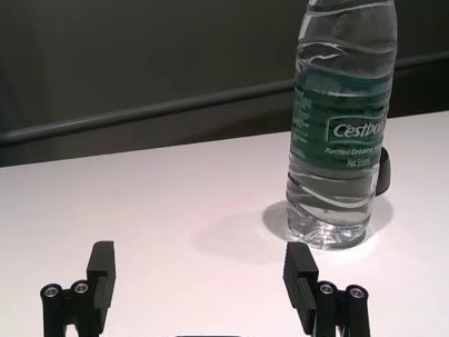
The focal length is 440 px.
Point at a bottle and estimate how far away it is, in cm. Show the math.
Pixel: (348, 31)
Edges: (296, 73), (391, 85)
Size in the image = √((391 - 296)² + (85 - 73)²) = 96 px
Physical size ≈ 6.0 cm
Distance = focal length · physical size / size in the image = 440 · 6.0 / 96 = 27.5 cm
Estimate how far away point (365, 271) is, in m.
0.30
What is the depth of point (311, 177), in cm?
30.3
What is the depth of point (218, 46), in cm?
95.6
